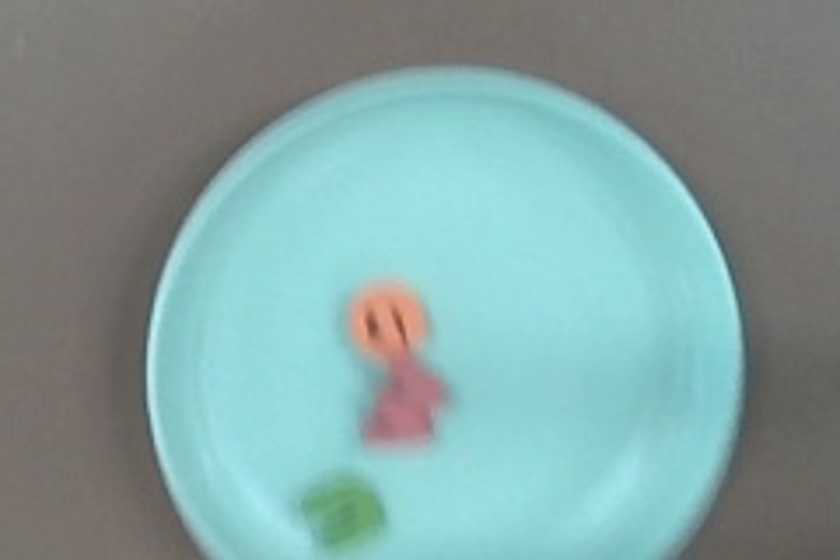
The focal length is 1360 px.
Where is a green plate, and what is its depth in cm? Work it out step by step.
Pixel: (589, 222)
Endpoints: (145, 367), (743, 367)
Size in pixels = 743 - 145 = 598 px
Actual size ≈ 20.1 cm
Distance = focal length × actual size / size in pixels = 1360 × 20.1 / 598 = 45.7 cm
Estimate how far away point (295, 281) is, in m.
0.461
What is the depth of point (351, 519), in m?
0.477
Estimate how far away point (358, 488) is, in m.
0.477
